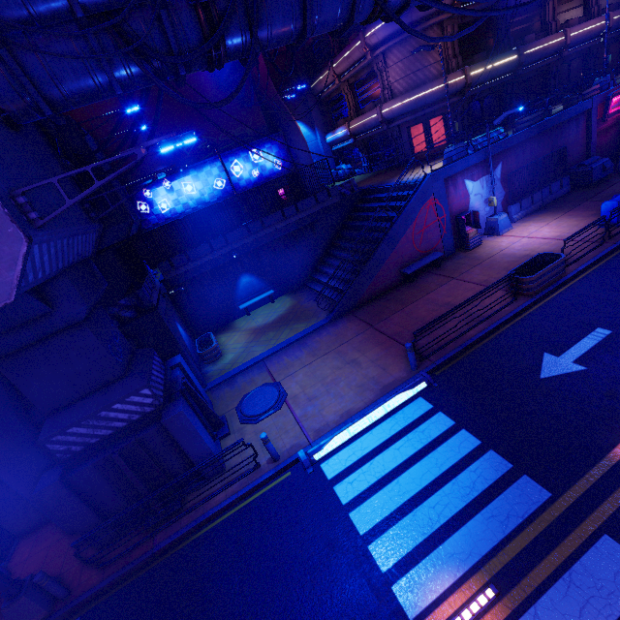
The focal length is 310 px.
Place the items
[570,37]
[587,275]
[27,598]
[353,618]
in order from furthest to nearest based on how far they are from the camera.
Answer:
[570,37] > [587,275] > [27,598] > [353,618]

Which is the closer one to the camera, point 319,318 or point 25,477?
point 25,477

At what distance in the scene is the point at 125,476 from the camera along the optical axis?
8.72 meters

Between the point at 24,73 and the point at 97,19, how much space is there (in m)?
1.80

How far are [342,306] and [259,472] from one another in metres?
8.88

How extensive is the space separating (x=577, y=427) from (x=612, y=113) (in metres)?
23.4

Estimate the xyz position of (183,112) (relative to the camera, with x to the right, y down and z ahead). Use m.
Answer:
(-9.09, -14.17, 22.28)

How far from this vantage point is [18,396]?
9586 mm

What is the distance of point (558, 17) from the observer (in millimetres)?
24016

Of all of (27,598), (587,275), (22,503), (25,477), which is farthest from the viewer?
(587,275)

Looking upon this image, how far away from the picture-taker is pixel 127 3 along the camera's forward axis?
600cm

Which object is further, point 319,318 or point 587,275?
point 319,318

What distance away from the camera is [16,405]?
9039 millimetres

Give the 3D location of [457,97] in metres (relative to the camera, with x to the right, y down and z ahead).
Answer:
(10.25, -14.75, 21.50)

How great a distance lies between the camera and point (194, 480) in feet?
28.8

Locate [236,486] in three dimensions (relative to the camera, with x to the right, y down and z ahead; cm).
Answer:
(-217, 524, 919)

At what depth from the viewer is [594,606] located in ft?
16.4

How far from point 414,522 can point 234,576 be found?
172 inches

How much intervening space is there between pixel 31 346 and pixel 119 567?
247 inches

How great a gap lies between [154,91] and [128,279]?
42.9ft

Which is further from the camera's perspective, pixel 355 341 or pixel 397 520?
pixel 355 341

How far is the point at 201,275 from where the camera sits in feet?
62.2

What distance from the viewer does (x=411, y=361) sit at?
34.8ft
